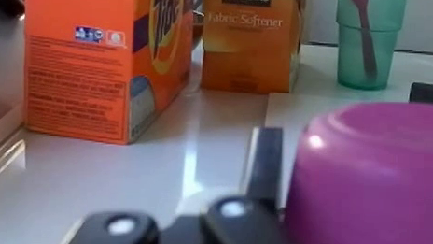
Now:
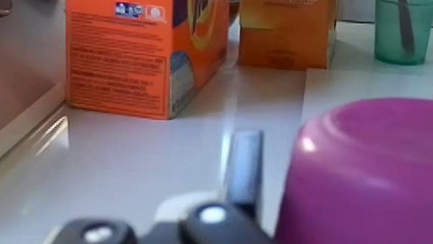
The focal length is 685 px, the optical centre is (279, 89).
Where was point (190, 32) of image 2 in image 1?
[151, 56]
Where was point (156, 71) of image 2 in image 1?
[115, 96]
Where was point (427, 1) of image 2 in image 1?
[390, 27]
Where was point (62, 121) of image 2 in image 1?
[18, 145]
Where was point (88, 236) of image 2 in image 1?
on the gripper
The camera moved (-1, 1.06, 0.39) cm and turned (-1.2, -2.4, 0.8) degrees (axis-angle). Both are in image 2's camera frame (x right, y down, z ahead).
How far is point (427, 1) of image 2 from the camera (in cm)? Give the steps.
Match in image 1: (390, 27)
Lens distortion: small
Corrected for the turn = (390, 27) rotated by (1.2, 2.4, -0.8) degrees = (419, 10)
Shift in y = 10 - 1 = 9 px, too small to triangulate
Depth ≈ 84.2 cm
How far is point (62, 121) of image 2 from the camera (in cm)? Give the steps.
Match in image 1: (18, 145)
Lens distortion: small
Corrected for the turn = (18, 145) rotated by (1.2, 2.4, -0.8) degrees = (51, 133)
Shift in y = 133 - 121 = 12 px
Pixels from centre = 133 - 89 = 44 px
Depth = (focal length * move down - pixels from centre * move ahead) / shift = (685 * 1.06 - 44 * 0.39) / 12 = (726.1 - 17.16) / 12 = 708.94 / 12 = 59.1 cm
